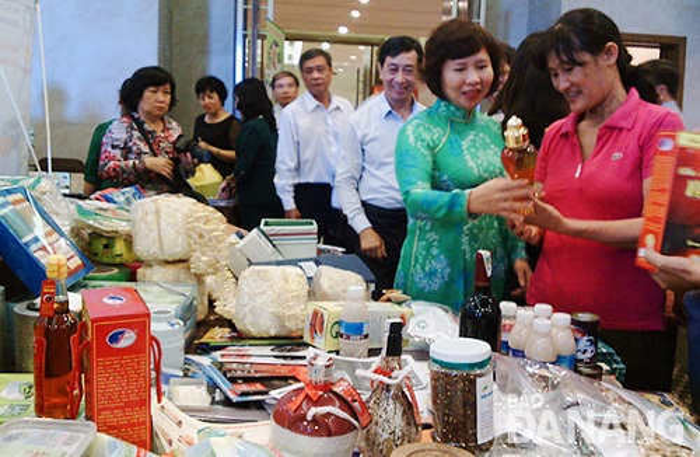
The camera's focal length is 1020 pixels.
Looking at the small white bottle at pixel (354,324) and the red cardboard box at pixel (118,363), the one further back is the small white bottle.
Relative to the jar of seeds at pixel (462,393), the spot at (214,251) is further back by 0.79 m.
The distance from the camera to the amber glass bottle at pixel (53,345) is 1.70 m.
Of the spot at (227,142) and the black trousers at pixel (391,243), the one farther from the camera is the spot at (227,142).
Measured from the camera, the spot at (23,393) is 1.83 m away.
